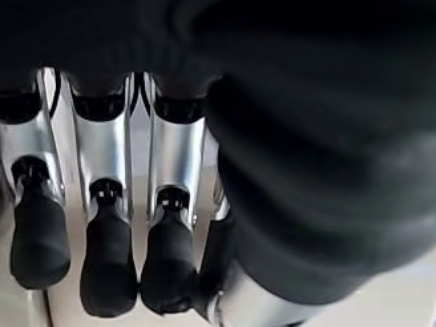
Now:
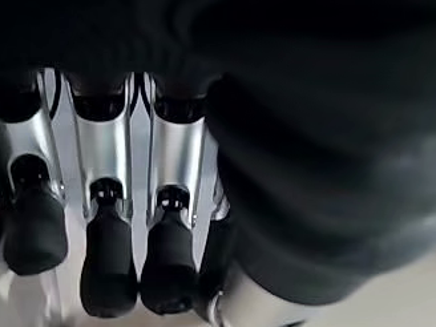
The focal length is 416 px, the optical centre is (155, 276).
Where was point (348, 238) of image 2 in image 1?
on the gripper
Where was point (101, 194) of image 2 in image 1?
on the gripper
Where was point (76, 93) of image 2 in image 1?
on the gripper
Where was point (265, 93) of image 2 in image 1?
on the gripper
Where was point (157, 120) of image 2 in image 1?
on the gripper
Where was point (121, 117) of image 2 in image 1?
on the gripper
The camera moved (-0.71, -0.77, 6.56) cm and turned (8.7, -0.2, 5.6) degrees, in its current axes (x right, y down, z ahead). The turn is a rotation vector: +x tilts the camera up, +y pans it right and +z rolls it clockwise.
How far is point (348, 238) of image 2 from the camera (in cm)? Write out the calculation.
Same point in image 1: it moves with the camera, so can't triangulate
Estimated depth ~ 6.2 cm
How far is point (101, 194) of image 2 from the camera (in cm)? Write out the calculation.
Same point in image 1: it moves with the camera, so can't triangulate
Estimated depth ~ 14.7 cm
